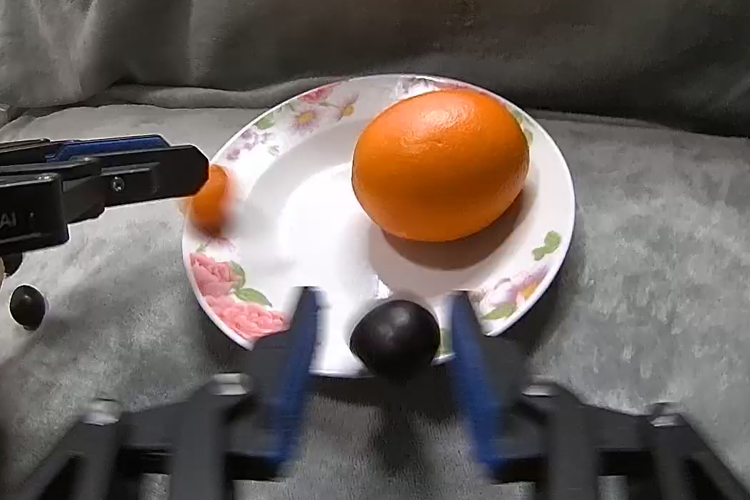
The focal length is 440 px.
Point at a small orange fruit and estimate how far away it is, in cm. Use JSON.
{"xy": [211, 201], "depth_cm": 19.0}
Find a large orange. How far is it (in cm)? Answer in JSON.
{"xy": [439, 165], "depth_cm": 15.9}
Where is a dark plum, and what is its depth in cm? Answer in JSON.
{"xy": [395, 337], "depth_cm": 11.2}
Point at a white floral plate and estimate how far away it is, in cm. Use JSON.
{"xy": [306, 211], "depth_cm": 22.3}
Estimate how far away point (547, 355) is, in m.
0.155
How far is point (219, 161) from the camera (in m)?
0.221
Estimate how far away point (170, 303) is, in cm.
19.6
